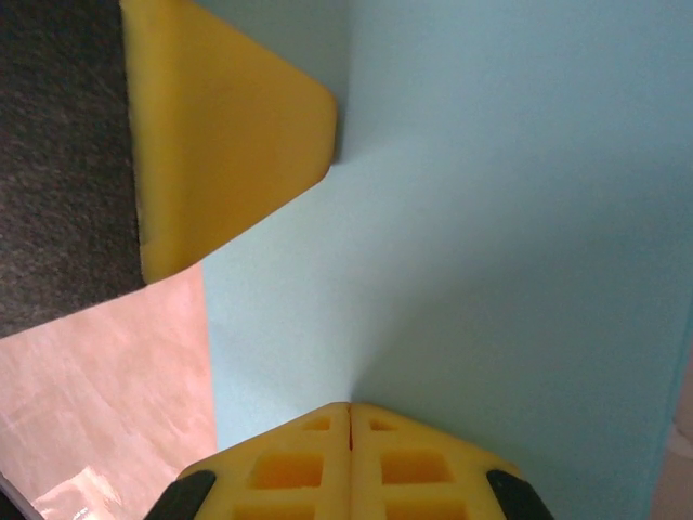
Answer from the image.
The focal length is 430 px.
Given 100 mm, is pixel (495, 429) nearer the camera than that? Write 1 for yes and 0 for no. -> 1
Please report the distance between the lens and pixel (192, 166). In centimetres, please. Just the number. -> 5.2
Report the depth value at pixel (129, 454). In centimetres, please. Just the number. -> 16.1
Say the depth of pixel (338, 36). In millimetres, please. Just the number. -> 74
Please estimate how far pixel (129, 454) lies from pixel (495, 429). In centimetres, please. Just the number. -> 14.8
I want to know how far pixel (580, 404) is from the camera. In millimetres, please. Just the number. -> 64
